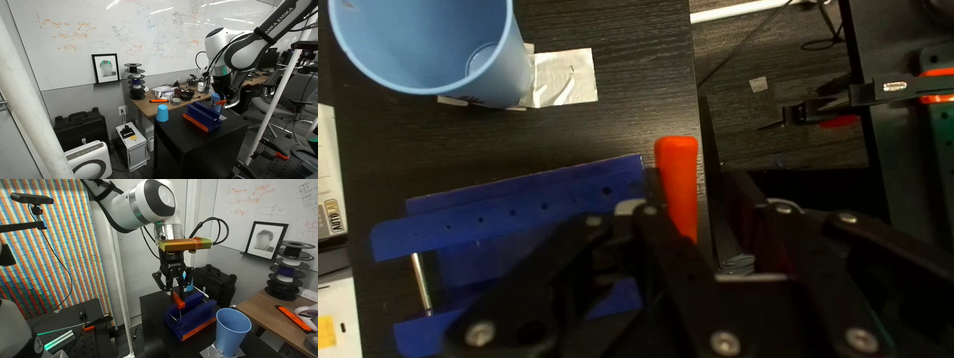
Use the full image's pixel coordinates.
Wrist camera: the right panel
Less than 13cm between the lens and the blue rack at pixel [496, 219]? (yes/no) No
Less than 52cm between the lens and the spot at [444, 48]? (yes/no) Yes
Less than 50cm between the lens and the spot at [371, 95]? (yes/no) Yes
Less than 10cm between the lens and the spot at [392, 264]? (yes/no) No
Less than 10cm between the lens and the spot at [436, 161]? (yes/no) No
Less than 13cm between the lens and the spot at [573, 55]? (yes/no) No
